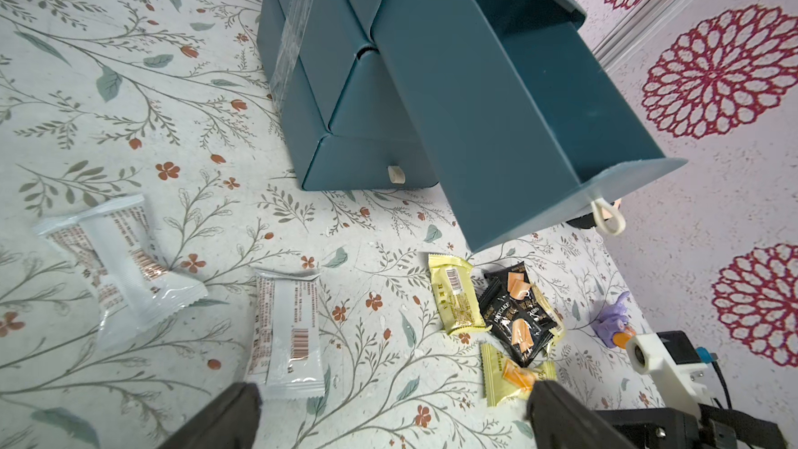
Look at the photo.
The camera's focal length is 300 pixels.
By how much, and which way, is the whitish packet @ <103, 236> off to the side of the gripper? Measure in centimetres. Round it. Left by 18 centimetres
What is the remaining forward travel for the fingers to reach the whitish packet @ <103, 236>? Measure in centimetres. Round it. 10 centimetres
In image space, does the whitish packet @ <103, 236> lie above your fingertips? Yes
